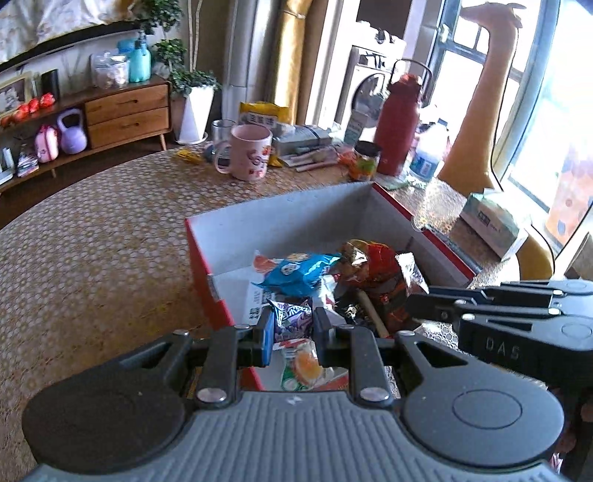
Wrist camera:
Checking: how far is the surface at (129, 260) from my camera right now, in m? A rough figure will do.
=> 0.36 m
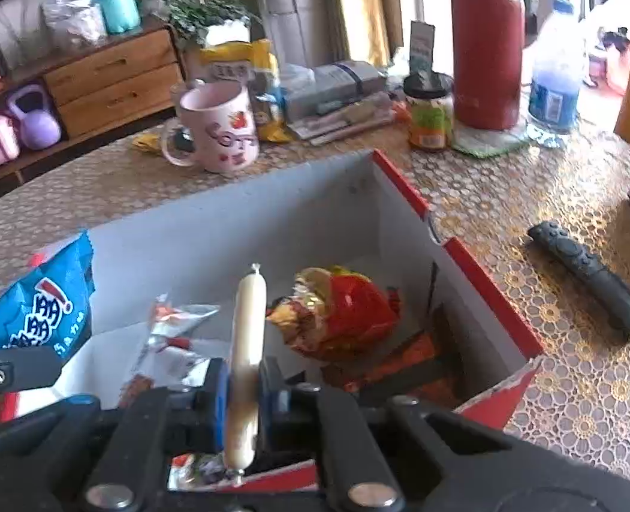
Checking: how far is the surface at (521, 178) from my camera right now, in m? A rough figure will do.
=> 0.48 m
